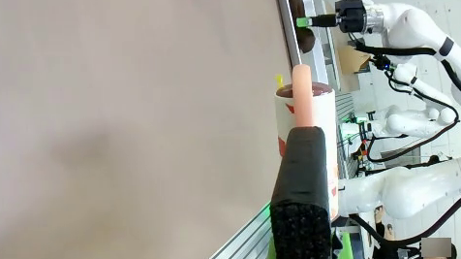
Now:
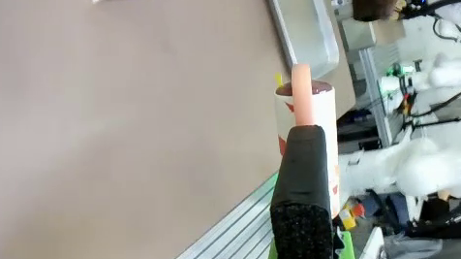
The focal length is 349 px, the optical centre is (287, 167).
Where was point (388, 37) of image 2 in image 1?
[349, 86]
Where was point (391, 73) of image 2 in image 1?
[349, 120]
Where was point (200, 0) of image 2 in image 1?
[244, 6]
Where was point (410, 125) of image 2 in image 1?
[363, 171]
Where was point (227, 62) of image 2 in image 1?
[260, 69]
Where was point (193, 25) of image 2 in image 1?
[239, 27]
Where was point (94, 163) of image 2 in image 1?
[166, 127]
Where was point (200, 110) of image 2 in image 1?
[244, 105]
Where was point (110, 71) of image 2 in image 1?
[184, 43]
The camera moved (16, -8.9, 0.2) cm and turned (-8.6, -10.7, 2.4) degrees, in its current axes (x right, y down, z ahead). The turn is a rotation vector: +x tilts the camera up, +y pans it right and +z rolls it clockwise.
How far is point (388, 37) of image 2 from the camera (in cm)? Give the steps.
Same point in image 1: (349, 86)
Lens distortion: too large to triangulate
Estimated depth ≈ 233.7 cm
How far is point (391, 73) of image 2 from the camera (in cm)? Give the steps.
Same point in image 1: (349, 120)
Lens distortion: too large to triangulate
Estimated depth ≈ 232.0 cm
